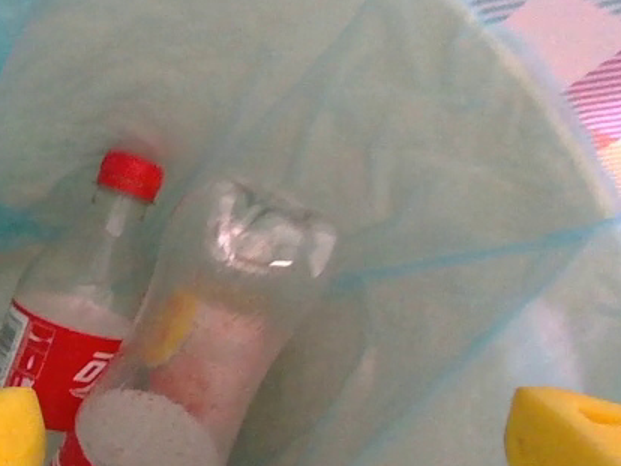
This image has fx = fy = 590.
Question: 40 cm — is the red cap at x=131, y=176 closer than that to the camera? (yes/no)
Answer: Yes.

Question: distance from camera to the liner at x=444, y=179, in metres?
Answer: Roughly 0.227 m from the viewpoint.

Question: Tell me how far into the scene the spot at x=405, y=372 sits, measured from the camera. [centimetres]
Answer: The camera is 23.1 cm from the spot at x=405, y=372.

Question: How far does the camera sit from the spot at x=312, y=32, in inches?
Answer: Around 8.5 in.

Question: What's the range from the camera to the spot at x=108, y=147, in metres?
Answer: About 0.284 m.

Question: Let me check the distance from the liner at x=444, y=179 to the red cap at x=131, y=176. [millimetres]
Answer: Straight line: 146 mm.

